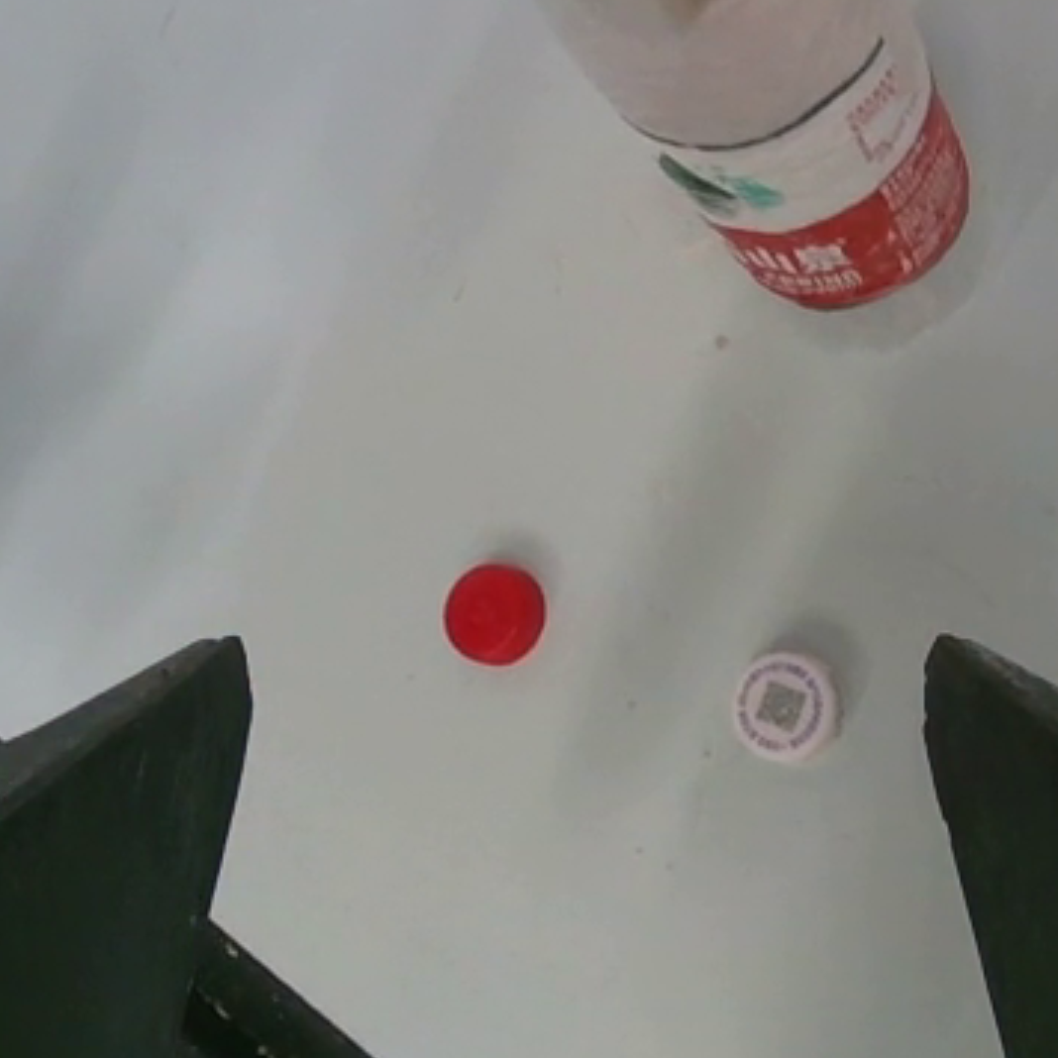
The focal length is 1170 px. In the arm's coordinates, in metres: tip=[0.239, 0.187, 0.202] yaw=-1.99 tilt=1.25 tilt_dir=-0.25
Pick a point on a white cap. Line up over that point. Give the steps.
White cap: at (789, 708)
Spot straight below the gripper: (910, 790)
Error right in the picture ≈ -0.027 m
Error up in the picture ≈ 0.022 m
Picture right, in the arm's axes = (cos(yaw), sin(yaw)) = (cos(-1.99), sin(-1.99)) = (-0.407, -0.913)
Picture up, in the arm's axes = (-sin(yaw), cos(yaw)) = (0.913, -0.407)
Move = error right × picture right + error up × picture up = -0.027 × (-0.407, -0.913) + 0.022 × (0.913, -0.407) = (0.031, 0.016) m
Goal = tip + move = (0.239, 0.187) + (0.031, 0.016) = (0.270, 0.203) m
Distance to move = √(0.031² + 0.016²) = 0.035 m
Lined up before the move (within 0.02 m)? 0.035 ≥ 0.02, so no
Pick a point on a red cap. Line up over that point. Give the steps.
Red cap: at (497, 604)
Spot straight below the gripper: (910, 790)
Error right in the picture ≈ -0.118 m
Error up in the picture ≈ 0.061 m
Picture right, in the arm's axes = (cos(yaw), sin(yaw)) = (cos(-1.99), sin(-1.99)) = (-0.407, -0.913)
Picture up, in the arm's axes = (-sin(yaw), cos(yaw)) = (0.913, -0.407)
Move = error right × picture right + error up × picture up = -0.118 × (-0.407, -0.913) + 0.061 × (0.913, -0.407) = (0.104, 0.083) m
Goal = tip + move = (0.239, 0.187) + (0.104, 0.083) = (0.343, 0.270) m
Distance to move = √(0.104² + 0.083²) = 0.133 m
Lined up before the move (within 0.02 m)? 0.133 ≥ 0.02, so no
